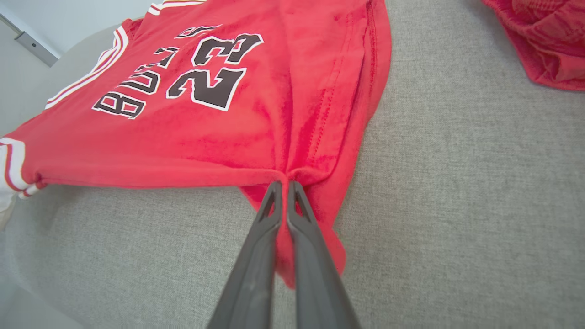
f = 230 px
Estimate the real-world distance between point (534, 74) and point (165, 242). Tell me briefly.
Looks like 25.7 centimetres.

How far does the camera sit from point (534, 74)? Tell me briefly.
Maybe 12.4 centimetres.

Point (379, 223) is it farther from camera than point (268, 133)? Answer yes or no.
no

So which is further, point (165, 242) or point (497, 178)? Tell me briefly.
It would be point (165, 242).

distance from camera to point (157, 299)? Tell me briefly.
It's 14.8 centimetres away.

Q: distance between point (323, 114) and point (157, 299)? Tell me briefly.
It's about 16.3 centimetres.

